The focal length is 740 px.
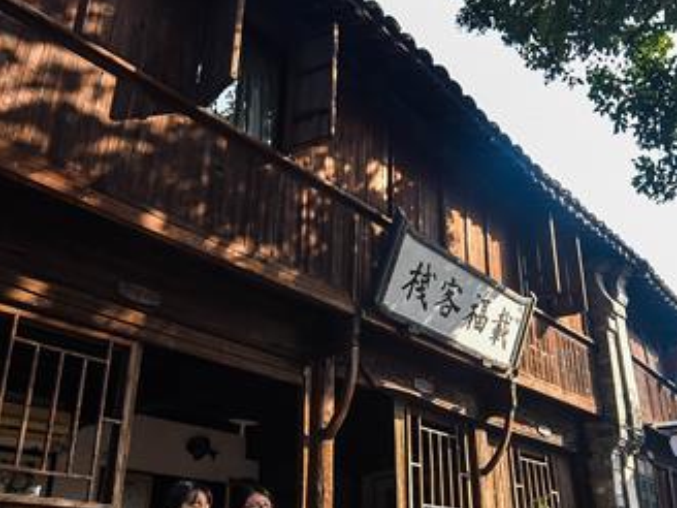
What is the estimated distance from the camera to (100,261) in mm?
5400

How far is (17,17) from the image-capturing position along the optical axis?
5155mm

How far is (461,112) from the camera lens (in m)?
8.61

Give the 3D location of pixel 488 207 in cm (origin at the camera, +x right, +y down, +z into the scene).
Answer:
(212, -61, 1014)

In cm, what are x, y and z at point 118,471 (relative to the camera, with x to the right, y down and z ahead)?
(-142, 147, 506)

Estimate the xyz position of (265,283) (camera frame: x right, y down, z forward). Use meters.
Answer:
(-0.55, 0.27, 6.10)

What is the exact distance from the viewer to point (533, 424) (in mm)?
9603

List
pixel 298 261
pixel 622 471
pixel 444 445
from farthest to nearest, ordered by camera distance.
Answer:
pixel 622 471
pixel 444 445
pixel 298 261

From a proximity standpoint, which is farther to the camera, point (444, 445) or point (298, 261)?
point (444, 445)

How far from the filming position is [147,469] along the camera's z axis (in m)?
8.51

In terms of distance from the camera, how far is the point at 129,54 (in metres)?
6.08

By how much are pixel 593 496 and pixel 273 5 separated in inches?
307

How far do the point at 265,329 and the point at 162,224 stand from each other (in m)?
1.52

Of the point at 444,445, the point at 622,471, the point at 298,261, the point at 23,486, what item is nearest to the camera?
the point at 23,486

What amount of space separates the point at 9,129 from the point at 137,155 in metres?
0.85

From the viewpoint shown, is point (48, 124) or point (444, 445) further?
point (444, 445)

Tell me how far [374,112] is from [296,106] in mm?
1669

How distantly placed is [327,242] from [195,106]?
1.75 m

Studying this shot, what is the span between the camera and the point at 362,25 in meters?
7.41

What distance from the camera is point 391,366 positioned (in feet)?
25.3

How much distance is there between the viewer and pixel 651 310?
47.0 feet

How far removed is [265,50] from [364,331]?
2.87m

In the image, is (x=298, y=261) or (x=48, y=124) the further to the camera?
(x=298, y=261)
